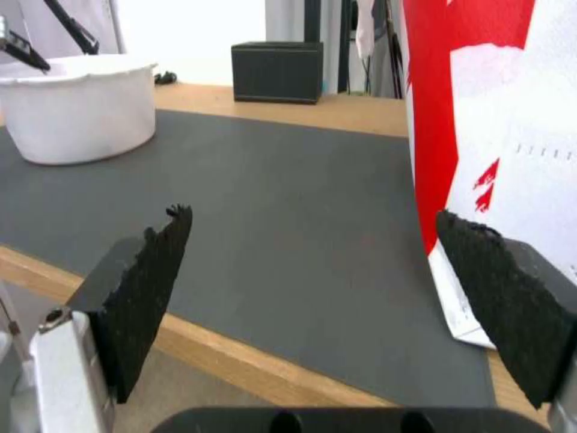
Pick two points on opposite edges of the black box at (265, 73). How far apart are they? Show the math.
True span ≈ 20.9 cm
Opposite edges: (233, 73), (322, 73)
Apparent span = 322 - 233 = 89 px
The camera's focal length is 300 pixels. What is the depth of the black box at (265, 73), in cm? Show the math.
Distance = focal length × true span / apparent span = 300 × 20.9 / 89 = 70.4 cm
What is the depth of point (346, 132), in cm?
55.9
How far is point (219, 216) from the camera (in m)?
0.344
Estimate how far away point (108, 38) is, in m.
0.969
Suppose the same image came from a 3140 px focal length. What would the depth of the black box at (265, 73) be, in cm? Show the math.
Distance = focal length × true span / apparent span = 3140 × 20.9 / 89 = 737.4 cm
